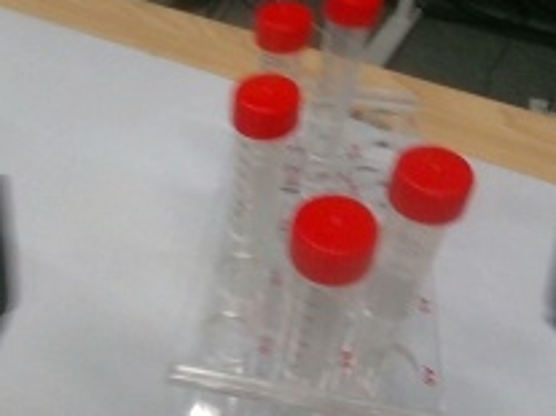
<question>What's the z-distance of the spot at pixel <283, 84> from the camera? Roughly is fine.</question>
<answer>The depth is 17 centimeters.</answer>
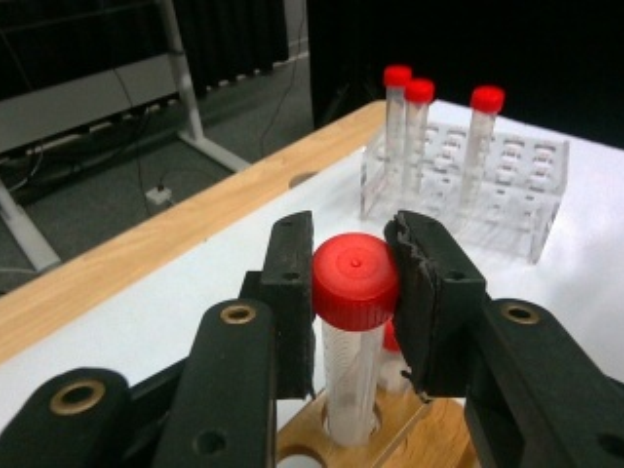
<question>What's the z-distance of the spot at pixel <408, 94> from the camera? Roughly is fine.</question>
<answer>The depth is 31 centimeters.</answer>
